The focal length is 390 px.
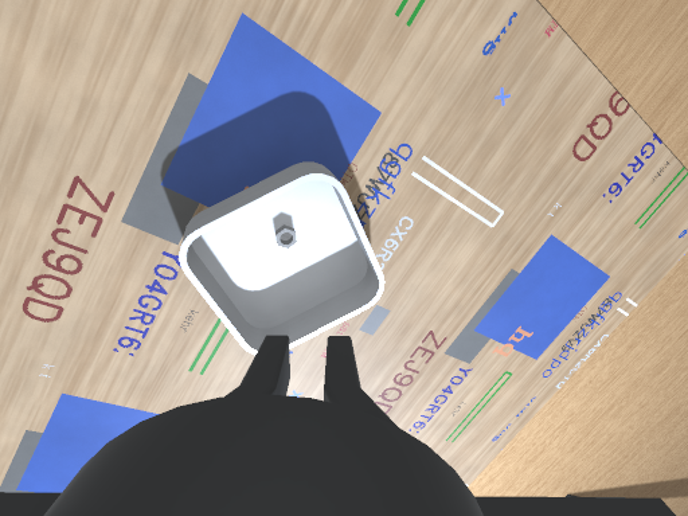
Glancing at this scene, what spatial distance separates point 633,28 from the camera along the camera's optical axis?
1.152 m

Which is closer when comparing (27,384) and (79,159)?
(79,159)

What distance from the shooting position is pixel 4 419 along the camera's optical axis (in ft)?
1.125

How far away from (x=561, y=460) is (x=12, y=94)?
8.828 feet

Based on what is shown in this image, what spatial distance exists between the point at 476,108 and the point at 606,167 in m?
0.164

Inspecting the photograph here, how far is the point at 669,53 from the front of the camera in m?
1.217

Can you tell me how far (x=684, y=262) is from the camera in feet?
5.524

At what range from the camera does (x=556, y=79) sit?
330 millimetres

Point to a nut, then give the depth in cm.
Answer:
(289, 241), 32.7 cm

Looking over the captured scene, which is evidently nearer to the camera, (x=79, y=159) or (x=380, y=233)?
(x=79, y=159)

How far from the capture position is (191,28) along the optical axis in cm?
25.2

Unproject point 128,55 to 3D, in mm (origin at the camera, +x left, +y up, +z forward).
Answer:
(138, 130, 250)

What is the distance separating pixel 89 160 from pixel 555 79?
370 millimetres

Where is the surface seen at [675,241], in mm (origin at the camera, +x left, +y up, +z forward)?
(-387, 20, 456)

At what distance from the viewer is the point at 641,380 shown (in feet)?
6.619

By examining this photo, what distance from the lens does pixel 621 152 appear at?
38.0cm

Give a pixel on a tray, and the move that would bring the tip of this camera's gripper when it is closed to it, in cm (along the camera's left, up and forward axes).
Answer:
(274, 273), offset (4.9, 2.0, 21.1)

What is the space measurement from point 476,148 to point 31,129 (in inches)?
13.02

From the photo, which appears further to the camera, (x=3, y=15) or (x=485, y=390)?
(x=485, y=390)
